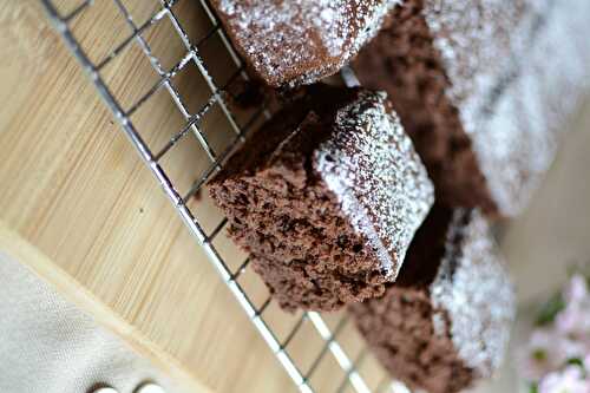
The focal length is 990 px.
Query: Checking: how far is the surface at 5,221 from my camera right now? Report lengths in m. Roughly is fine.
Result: 0.23 m.
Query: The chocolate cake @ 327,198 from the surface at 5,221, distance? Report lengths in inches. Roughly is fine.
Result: My estimate is 3 in.
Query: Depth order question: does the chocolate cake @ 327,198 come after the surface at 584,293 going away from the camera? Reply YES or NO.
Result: NO
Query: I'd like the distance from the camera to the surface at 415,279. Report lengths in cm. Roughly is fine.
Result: 29 cm, roughly.
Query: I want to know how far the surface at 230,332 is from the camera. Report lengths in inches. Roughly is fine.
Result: Somewhere near 11 in.
